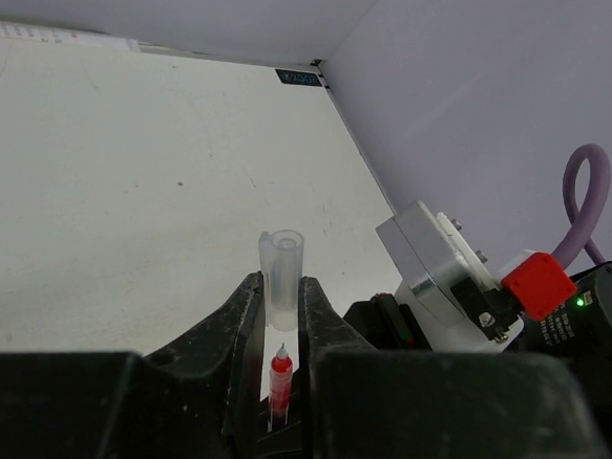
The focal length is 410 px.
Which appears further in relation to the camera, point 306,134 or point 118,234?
point 306,134

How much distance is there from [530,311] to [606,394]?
0.090 metres

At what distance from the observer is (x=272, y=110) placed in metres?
0.699

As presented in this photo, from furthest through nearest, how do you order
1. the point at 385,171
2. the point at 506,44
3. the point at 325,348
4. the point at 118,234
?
the point at 385,171 → the point at 506,44 → the point at 118,234 → the point at 325,348

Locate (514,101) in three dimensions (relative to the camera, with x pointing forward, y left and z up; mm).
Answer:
(648, -326, 200)

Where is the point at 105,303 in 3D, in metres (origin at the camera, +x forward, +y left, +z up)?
(0.408, 0.202, -0.075)

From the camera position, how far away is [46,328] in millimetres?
368

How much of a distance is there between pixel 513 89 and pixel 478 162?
12.3cm

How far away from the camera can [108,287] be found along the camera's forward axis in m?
0.417

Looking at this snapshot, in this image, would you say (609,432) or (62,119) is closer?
(609,432)

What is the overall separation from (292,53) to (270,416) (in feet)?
2.480

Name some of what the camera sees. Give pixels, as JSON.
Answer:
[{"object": "clear pen cap", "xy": [281, 272]}]

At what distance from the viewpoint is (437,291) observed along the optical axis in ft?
0.502

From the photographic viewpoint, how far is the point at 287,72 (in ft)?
2.549

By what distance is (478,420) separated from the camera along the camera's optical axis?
31 mm

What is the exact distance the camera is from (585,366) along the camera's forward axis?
0.187 meters

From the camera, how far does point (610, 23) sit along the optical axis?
0.554 meters

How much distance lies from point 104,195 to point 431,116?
56.1cm
